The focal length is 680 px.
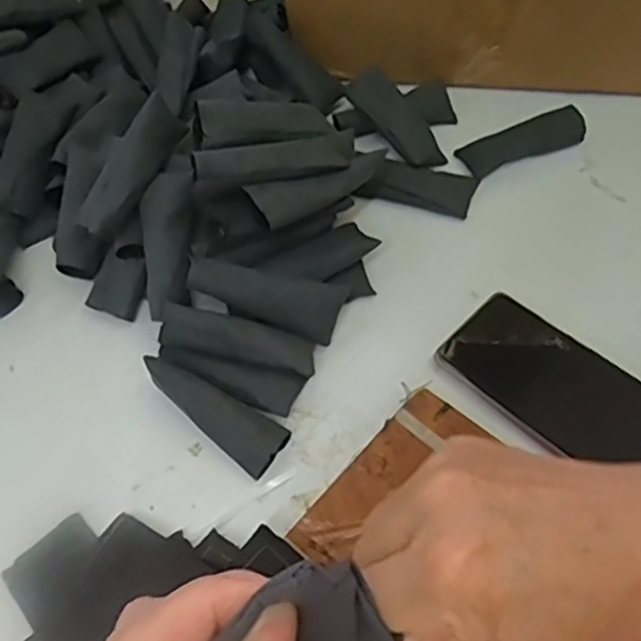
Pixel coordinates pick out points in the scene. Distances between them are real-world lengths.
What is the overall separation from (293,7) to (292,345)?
33.1 centimetres

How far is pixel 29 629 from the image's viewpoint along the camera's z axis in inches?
15.40

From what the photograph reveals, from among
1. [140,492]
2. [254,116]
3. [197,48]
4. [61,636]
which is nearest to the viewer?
[61,636]

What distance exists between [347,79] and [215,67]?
0.121 meters

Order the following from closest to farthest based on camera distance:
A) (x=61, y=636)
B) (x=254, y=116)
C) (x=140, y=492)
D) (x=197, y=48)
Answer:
(x=61, y=636)
(x=140, y=492)
(x=254, y=116)
(x=197, y=48)

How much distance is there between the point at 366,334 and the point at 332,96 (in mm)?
236

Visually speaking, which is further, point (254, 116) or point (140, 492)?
point (254, 116)

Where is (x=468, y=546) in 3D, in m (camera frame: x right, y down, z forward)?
(0.041, 0.063, 0.188)

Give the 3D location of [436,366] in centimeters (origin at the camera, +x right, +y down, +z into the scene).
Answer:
(7.9, 3.2, 46.0)

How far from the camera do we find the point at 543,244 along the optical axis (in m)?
0.520

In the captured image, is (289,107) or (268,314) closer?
(268,314)

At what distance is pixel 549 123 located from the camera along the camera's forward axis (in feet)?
1.861

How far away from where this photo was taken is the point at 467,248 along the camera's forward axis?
51.9cm

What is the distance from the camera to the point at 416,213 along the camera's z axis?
53.8 centimetres

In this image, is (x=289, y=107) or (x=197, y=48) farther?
(x=197, y=48)

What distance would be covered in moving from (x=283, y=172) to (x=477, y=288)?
0.167 meters

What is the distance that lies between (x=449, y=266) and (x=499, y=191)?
0.084m

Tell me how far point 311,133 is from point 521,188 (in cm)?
17.6

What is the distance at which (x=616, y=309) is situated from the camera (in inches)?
18.73

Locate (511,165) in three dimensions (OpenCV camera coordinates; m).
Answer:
(0.159, -0.129, 0.561)

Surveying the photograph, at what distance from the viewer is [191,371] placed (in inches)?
17.86

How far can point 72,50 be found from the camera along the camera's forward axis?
589mm

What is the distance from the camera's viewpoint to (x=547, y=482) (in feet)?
0.695
